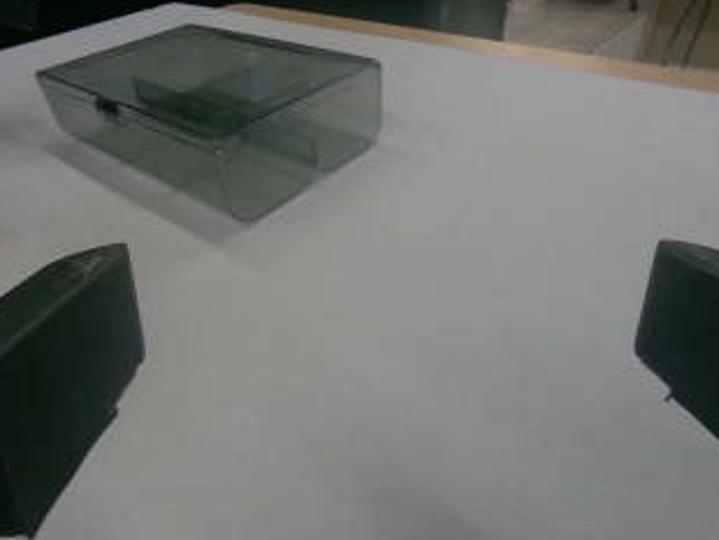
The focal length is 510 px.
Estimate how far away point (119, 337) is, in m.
0.08
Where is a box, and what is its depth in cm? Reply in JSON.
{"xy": [249, 121], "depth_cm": 23.5}
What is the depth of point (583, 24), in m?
2.81
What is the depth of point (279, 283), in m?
0.22
